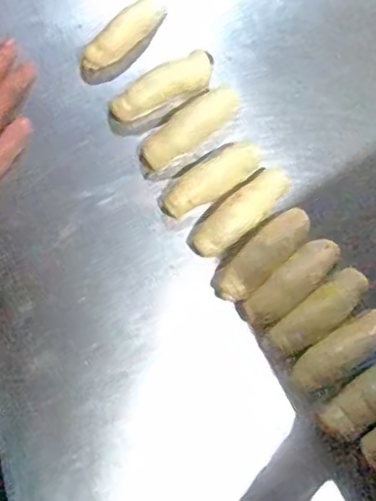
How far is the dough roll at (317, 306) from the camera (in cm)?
50.8
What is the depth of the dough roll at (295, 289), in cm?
52.0
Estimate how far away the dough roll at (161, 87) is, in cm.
54.5
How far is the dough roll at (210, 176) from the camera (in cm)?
53.3
